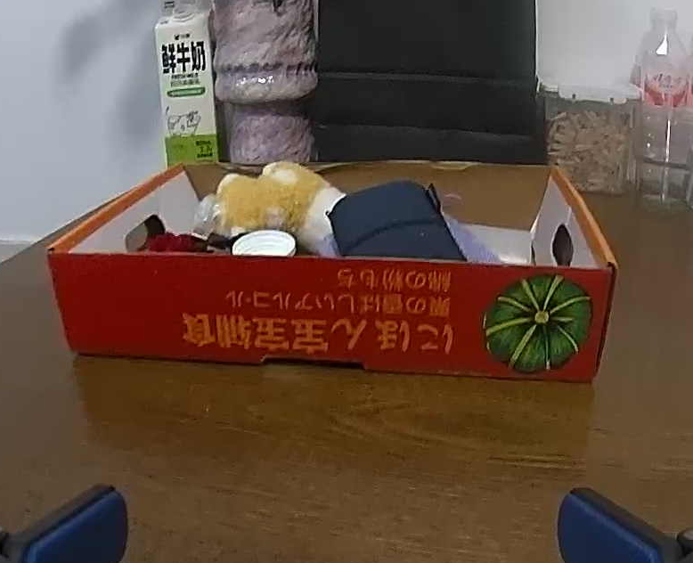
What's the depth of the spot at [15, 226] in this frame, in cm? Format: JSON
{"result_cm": 113.9}
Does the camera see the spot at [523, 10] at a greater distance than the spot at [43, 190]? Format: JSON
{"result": false}
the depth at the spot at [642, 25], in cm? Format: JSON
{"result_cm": 73.4}
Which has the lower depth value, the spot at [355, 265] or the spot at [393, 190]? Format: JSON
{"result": "spot at [355, 265]"}
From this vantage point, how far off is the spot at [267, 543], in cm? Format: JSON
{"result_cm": 25.7}
